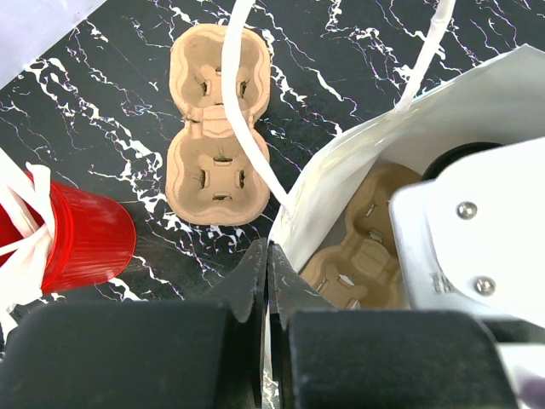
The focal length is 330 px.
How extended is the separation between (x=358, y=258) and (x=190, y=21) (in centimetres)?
36.9

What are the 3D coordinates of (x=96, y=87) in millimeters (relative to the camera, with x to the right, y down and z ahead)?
(-226, -153, 419)

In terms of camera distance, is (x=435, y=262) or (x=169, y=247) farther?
(x=169, y=247)

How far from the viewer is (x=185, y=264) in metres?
0.396

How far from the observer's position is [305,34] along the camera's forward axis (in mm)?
434

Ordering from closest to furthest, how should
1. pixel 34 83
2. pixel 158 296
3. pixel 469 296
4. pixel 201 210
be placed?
1. pixel 469 296
2. pixel 201 210
3. pixel 158 296
4. pixel 34 83

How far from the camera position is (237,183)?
0.381 meters

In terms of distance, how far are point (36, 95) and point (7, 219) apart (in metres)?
0.191

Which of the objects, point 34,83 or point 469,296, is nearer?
point 469,296

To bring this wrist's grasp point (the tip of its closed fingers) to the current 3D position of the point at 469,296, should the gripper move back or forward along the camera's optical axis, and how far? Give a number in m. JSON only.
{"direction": "back", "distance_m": 0.062}

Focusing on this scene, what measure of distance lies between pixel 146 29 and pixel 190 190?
0.239 meters

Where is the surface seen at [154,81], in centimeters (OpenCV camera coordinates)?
(-15.2, -16.1, 42.2)

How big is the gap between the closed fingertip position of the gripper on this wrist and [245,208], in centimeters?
20.2

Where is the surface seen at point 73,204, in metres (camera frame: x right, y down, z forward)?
(-0.170, -0.003, 0.279)

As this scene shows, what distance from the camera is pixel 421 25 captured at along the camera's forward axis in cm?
44.0

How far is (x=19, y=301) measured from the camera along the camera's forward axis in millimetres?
198

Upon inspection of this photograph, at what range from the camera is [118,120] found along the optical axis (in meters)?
0.415

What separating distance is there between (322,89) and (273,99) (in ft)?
0.209

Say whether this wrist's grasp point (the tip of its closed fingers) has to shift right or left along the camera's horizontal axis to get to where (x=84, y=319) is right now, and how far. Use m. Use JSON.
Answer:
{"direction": "left", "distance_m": 0.017}

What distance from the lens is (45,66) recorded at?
421mm

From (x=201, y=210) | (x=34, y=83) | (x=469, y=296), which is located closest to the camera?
(x=469, y=296)

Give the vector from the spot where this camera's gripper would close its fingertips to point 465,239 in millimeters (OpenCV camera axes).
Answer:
(53, -11, -61)

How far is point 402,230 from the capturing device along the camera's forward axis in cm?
9.8

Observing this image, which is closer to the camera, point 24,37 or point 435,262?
point 435,262

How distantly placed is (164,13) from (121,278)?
1.130ft

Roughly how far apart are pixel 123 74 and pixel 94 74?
3.7cm

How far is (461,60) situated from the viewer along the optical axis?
43.6cm
